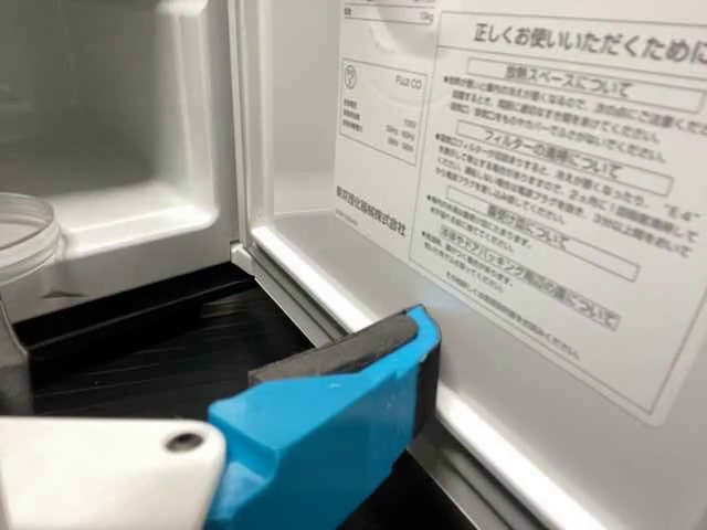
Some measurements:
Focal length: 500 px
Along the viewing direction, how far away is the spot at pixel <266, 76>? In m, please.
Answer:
0.261 meters.
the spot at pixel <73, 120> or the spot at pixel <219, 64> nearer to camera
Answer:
The spot at pixel <219, 64>.
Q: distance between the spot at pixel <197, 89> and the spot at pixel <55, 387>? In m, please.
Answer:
0.212 meters.
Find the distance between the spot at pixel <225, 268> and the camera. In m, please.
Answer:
0.380 meters.
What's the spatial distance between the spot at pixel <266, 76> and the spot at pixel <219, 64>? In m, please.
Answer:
0.059 meters.
